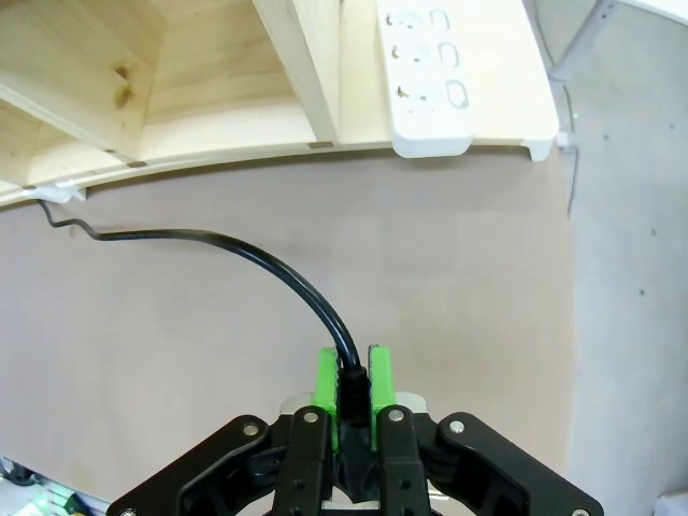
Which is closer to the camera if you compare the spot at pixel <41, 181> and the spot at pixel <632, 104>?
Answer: the spot at pixel <41, 181>
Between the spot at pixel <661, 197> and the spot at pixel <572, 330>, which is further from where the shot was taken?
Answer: the spot at pixel <661, 197>
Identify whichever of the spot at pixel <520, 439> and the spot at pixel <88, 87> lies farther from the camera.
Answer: the spot at pixel <520, 439>
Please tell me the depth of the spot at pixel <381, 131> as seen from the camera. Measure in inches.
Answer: about 13.0 inches
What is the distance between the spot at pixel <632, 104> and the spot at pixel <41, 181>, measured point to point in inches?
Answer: about 73.2 inches
